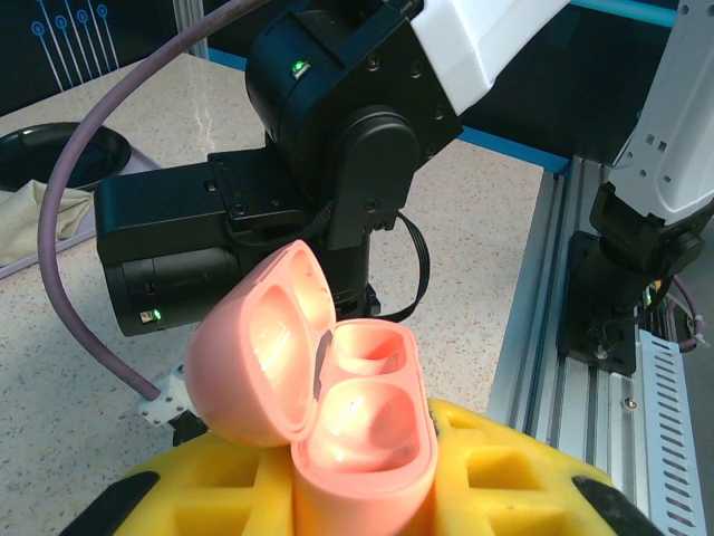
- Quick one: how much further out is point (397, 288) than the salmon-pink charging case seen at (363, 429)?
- ~37.7 centimeters.
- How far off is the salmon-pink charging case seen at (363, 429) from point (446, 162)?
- ~60.3 centimeters.
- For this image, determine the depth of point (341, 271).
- ~21.3 centimeters.
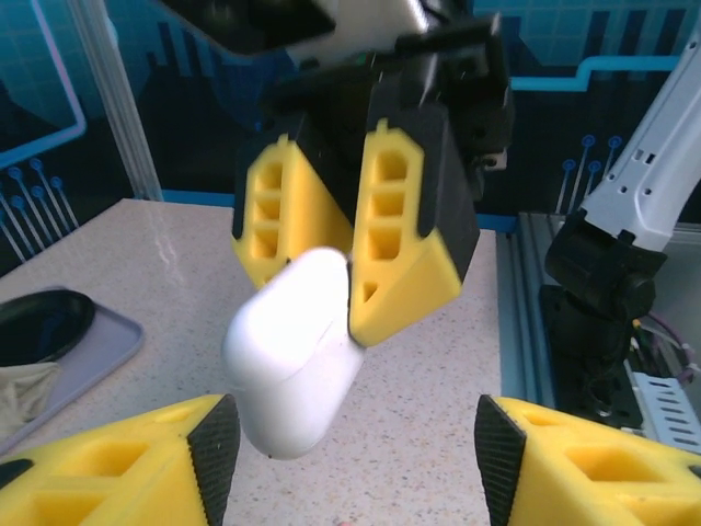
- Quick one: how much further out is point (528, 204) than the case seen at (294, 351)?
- ~61.1 centimeters.
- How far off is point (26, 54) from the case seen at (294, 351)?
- ~79.2 centimeters.
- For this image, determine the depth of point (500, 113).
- ~14.4 centimeters.
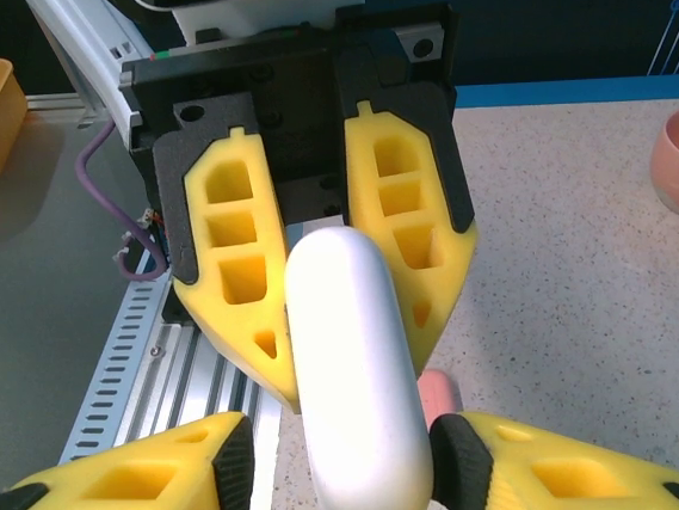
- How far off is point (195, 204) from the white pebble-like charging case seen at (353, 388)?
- ~5.6 centimeters.
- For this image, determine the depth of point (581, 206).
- ~49.7 centimeters.
